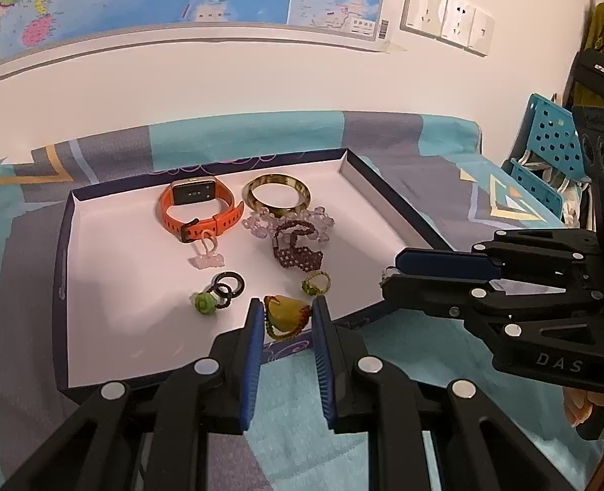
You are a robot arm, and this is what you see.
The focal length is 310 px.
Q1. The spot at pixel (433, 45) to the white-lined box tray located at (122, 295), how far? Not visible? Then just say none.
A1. 53.6 centimetres

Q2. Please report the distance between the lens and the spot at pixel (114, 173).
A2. 29.4 centimetres

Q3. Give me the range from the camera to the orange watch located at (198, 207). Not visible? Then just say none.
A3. 27.3 centimetres

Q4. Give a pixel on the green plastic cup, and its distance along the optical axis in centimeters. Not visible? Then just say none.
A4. none

